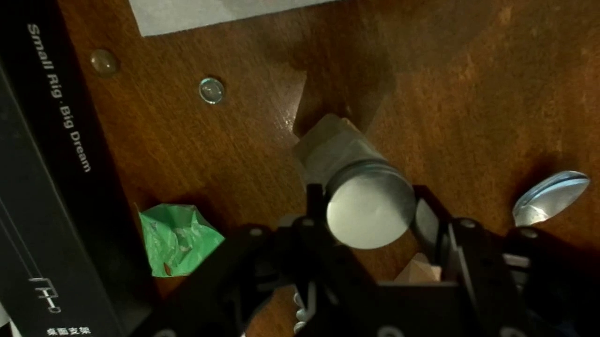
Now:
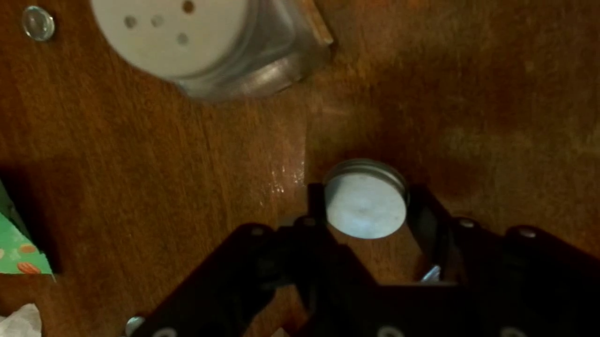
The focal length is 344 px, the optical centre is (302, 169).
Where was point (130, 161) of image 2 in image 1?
[294, 172]
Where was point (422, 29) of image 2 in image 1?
[510, 39]
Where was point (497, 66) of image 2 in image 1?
[561, 55]
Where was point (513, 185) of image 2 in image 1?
[571, 128]
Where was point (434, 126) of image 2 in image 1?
[519, 102]
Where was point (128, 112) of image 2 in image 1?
[290, 138]
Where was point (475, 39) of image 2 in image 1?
[547, 40]
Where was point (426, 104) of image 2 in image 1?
[513, 89]
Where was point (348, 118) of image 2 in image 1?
[459, 108]
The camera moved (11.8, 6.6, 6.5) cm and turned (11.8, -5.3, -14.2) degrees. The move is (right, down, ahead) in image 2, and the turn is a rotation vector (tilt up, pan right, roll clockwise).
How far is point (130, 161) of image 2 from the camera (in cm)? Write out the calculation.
In image 1: (294, 172)
Lens distortion: small
Without the rotation = (294, 172) rotated by (-11.8, 5.3, 14.2) degrees = (316, 245)
Disparity in x = 316 - 130 = 186 px
Pixels from centre = 316 - 302 = 14 px
Depth = (focal length * move right - pixels from centre * move ahead) / disparity = (344 * 11.8 - 14 * 6.5) / 186 = (4059.2 - 91) / 186 = 3968.2 / 186 = 21.3 cm
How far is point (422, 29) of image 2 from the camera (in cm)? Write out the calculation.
In image 1: (510, 39)
Lens distortion: small
Without the rotation = (510, 39) rotated by (-11.8, 5.3, 14.2) degrees = (564, 168)
Disparity in x = 564 - 422 = 142 px
Pixels from centre = 564 - 302 = 262 px
Depth = (focal length * move right - pixels from centre * move ahead) / disparity = (344 * 11.8 - 262 * 6.5) / 142 = (4059.2 - 1703) / 142 = 2356.2 / 142 = 16.6 cm
